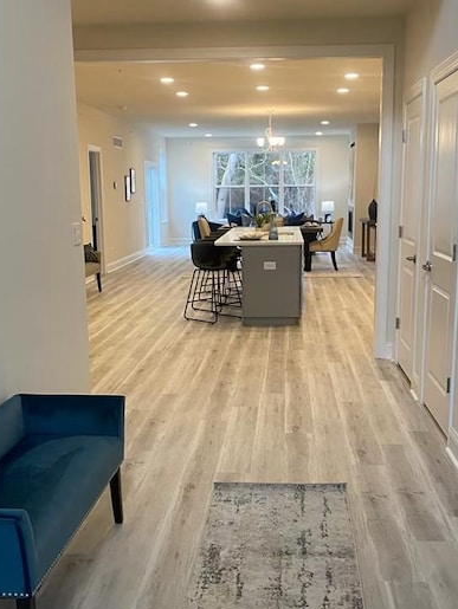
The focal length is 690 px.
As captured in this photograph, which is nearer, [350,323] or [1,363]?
[1,363]

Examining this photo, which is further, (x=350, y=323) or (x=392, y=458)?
(x=350, y=323)

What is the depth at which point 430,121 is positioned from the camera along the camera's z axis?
4.56 meters

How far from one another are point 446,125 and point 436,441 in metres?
1.83

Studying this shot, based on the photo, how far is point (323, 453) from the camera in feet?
12.5

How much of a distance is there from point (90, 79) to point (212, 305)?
308 centimetres

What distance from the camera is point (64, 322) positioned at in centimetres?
382

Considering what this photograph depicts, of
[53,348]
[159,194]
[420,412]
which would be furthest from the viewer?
[159,194]

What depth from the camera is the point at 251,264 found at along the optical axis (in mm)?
7407

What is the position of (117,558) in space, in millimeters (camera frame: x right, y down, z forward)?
(-446, 1020, 2721)

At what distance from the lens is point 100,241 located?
1150cm

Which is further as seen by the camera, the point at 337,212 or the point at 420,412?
the point at 337,212

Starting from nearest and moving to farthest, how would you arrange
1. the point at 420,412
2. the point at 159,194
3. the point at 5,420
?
the point at 5,420 → the point at 420,412 → the point at 159,194

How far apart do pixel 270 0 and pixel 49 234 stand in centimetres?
259

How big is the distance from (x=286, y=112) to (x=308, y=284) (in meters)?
3.57

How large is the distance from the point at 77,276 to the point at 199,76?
4905mm

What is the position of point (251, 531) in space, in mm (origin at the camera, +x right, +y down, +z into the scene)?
(97, 982, 2939)

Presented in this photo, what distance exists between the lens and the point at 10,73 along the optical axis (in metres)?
3.11

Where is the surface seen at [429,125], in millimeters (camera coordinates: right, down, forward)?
(1304, -1160, 4582)

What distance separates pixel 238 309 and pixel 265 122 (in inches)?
269

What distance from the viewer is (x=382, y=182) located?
5.75 m

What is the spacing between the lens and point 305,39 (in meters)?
5.65

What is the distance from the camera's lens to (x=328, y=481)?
11.3ft
